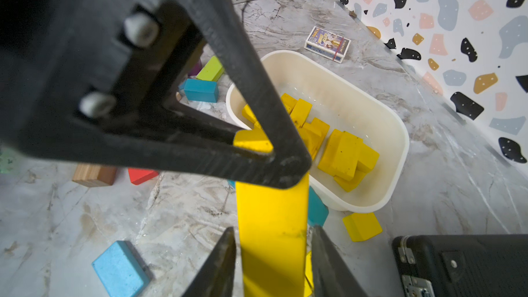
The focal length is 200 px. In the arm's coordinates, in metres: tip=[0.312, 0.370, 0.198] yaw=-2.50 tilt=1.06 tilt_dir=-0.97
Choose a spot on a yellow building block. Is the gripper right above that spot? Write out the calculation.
Yellow building block: at (362, 225)
Spot straight below the gripper: (275, 237)
Offset right in the image ≈ 0.120 m
Offset up in the image ≈ 0.030 m
Image right, in the arm's axes = (cos(yaw), sin(yaw)) = (cos(-2.50), sin(-2.50)) = (-0.801, -0.598)
Image up, in the arm's axes = (-sin(yaw), cos(yaw)) = (0.598, -0.801)
Move = offset right × image right + offset up × image up = 0.120 × (-0.801, -0.598) + 0.030 × (0.598, -0.801) = (-0.078, -0.096) m
Goal = tip + move = (0.312, 0.370) + (-0.078, -0.096) = (0.234, 0.274) m
Distance to move = √((-0.078)² + (-0.096)²) = 0.124 m
Lined up (within 0.02 m)? 0.124 ≥ 0.02, so no
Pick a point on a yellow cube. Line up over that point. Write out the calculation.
Yellow cube: at (368, 158)
Spot straight below the gripper: (275, 237)
Offset right in the image ≈ 0.145 m
Offset up in the image ≈ 0.112 m
Image right, in the arm's axes = (cos(yaw), sin(yaw)) = (cos(-2.50), sin(-2.50)) = (-0.801, -0.598)
Image up, in the arm's axes = (-sin(yaw), cos(yaw)) = (0.598, -0.801)
Move = offset right × image right + offset up × image up = 0.145 × (-0.801, -0.598) + 0.112 × (0.598, -0.801) = (-0.049, -0.176) m
Goal = tip + move = (0.312, 0.370) + (-0.049, -0.176) = (0.263, 0.194) m
Distance to move = √((-0.049)² + (-0.176)²) = 0.183 m
Lined up before moving (within 0.02 m)? 0.183 ≥ 0.02, so no
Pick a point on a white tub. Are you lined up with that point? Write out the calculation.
White tub: at (345, 107)
Spot straight below the gripper: (275, 237)
Offset right in the image ≈ 0.128 m
Offset up in the image ≈ 0.199 m
Image right, in the arm's axes = (cos(yaw), sin(yaw)) = (cos(-2.50), sin(-2.50)) = (-0.801, -0.598)
Image up, in the arm's axes = (-sin(yaw), cos(yaw)) = (0.598, -0.801)
Move = offset right × image right + offset up × image up = 0.128 × (-0.801, -0.598) + 0.199 × (0.598, -0.801) = (0.016, -0.236) m
Goal = tip + move = (0.312, 0.370) + (0.016, -0.236) = (0.328, 0.134) m
Distance to move = √(0.016² + (-0.236)²) = 0.237 m
Lined up (within 0.02 m)? 0.237 ≥ 0.02, so no
